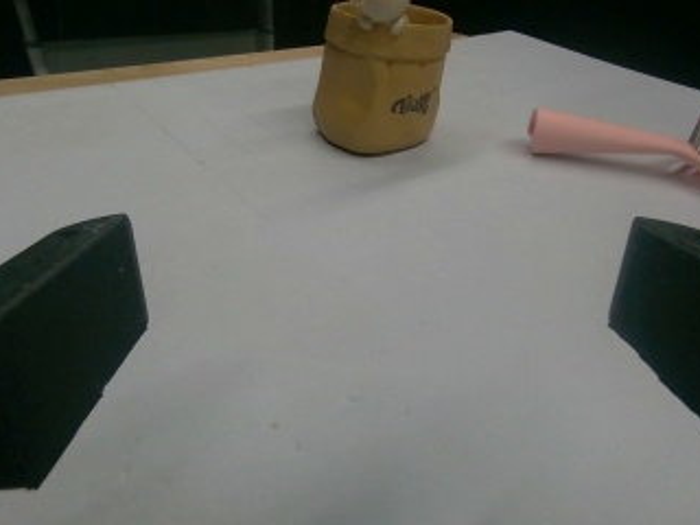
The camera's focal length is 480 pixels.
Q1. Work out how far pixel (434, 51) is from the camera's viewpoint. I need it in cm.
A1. 28.2 centimetres.

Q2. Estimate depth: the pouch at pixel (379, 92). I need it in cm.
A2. 27.9 centimetres.

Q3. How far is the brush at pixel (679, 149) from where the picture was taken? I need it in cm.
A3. 30.1 centimetres.

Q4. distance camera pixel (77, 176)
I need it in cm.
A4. 25.3 centimetres.

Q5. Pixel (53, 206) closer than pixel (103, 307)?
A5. Nope.

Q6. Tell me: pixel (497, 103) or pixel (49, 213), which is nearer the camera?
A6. Pixel (49, 213).

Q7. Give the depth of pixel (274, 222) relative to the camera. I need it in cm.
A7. 23.7 centimetres.

